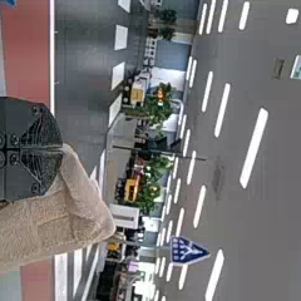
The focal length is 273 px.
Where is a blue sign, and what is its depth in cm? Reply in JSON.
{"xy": [188, 251], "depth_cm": 332.1}
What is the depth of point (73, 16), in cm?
321.1
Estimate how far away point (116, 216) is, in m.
7.777
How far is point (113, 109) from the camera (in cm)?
723.3
